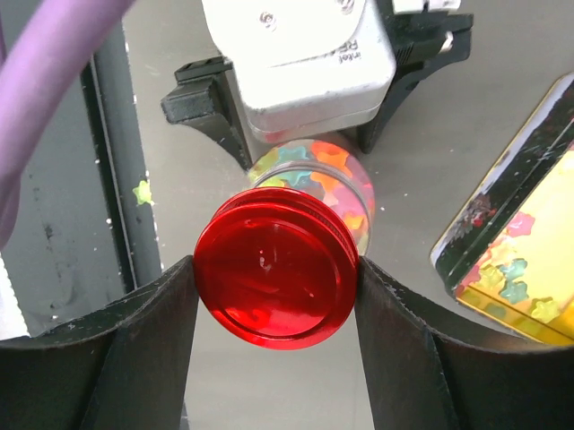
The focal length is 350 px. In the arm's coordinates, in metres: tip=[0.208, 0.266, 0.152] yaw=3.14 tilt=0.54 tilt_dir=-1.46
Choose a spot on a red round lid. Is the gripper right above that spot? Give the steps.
Red round lid: pixel (275, 259)
Where the gripper would land: (278, 265)
Offset right in the image: about 0.001 m
Offset up in the image: about 0.010 m
Image right, in the arm's axes = (cos(yaw), sin(yaw)) = (cos(3.14), sin(3.14)) = (-1.000, 0.002)
Image up, in the arm's axes = (-sin(yaw), cos(yaw)) = (-0.002, -1.000)
Move = offset right * image right + offset up * image up = 0.001 * (-1.000, 0.002) + 0.010 * (-0.002, -1.000) = (-0.001, -0.010) m
Target = tip + move = (0.208, 0.266) + (-0.001, -0.010) = (0.207, 0.256) m
Length of the move = sqrt((-0.001)^2 + (-0.010)^2) = 0.010 m
Lined up (within 0.02 m)? 0.010 < 0.02, so yes
